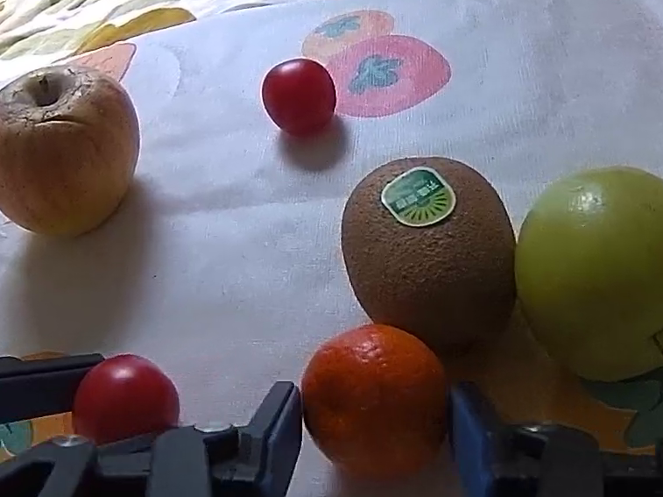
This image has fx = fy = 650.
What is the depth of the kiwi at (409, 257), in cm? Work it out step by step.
Real span ≈ 4.9 cm
Opposite edges: (342, 257), (515, 257)
Span in the image = 515 - 342 = 173 px
Depth = focal length · real span / span in the image = 650 · 4.9 / 173 = 18.4 cm
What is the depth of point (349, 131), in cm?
26.3
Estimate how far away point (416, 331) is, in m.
0.171
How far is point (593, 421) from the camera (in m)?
0.162
